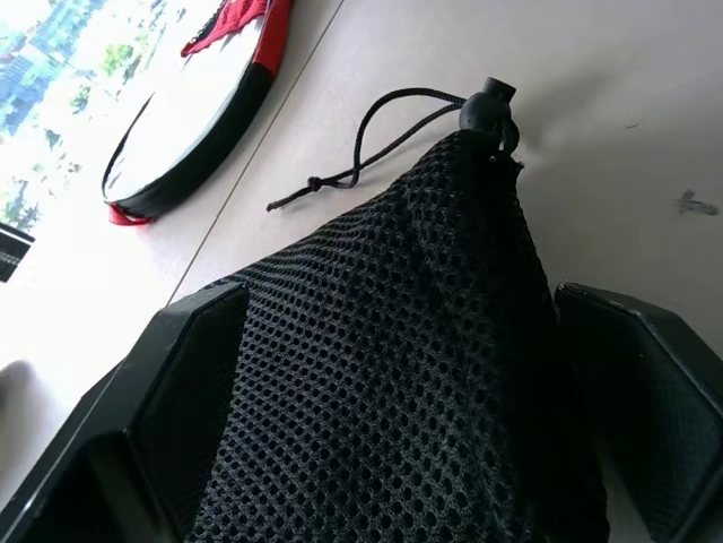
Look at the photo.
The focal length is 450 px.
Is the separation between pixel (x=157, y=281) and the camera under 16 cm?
no

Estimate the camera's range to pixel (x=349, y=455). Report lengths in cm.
Somewhere near 10.1 cm.

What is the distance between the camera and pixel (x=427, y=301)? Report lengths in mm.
101 mm, roughly.

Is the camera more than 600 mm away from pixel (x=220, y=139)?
no

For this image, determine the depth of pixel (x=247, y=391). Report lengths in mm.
Close to 134 mm.

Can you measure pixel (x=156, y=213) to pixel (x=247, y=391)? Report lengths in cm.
Straight line: 20.9 cm.

